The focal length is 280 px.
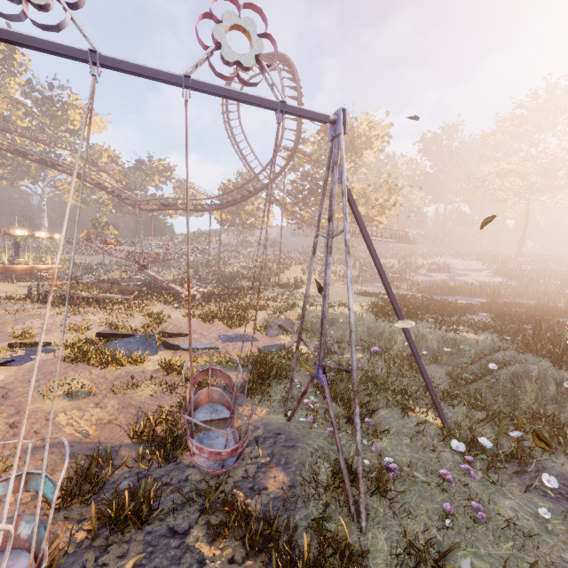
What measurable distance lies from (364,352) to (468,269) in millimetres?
40208

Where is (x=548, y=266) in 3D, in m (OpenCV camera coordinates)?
(40.55, -2.65, 43.47)

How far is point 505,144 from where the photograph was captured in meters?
46.9

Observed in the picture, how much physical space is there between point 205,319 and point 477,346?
42.2 ft

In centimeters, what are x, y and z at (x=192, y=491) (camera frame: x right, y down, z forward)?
(-149, 336, 461)

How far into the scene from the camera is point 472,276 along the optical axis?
128 feet

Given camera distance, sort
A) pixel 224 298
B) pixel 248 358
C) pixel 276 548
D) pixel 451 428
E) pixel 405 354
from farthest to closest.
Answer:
pixel 224 298, pixel 405 354, pixel 248 358, pixel 451 428, pixel 276 548

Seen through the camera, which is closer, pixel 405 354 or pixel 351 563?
pixel 351 563

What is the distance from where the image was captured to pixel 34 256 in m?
44.2

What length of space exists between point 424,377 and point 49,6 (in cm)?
835

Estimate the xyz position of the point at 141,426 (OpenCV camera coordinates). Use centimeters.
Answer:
(-325, 325, 647)

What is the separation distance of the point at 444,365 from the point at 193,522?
10477 mm

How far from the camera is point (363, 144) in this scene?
32.6m

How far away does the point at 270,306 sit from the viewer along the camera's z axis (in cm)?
2078

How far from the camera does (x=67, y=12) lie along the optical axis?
3.46m

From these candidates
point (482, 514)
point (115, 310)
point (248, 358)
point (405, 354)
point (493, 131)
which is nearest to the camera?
point (482, 514)

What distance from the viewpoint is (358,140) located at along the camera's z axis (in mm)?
34469

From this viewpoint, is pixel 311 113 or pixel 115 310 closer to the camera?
pixel 311 113

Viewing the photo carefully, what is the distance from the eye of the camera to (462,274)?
39.9m

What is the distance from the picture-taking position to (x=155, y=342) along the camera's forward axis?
36.5 feet

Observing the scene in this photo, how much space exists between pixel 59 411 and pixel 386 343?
1158 centimetres

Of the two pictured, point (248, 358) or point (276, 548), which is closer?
point (276, 548)

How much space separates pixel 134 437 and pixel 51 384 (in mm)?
3552
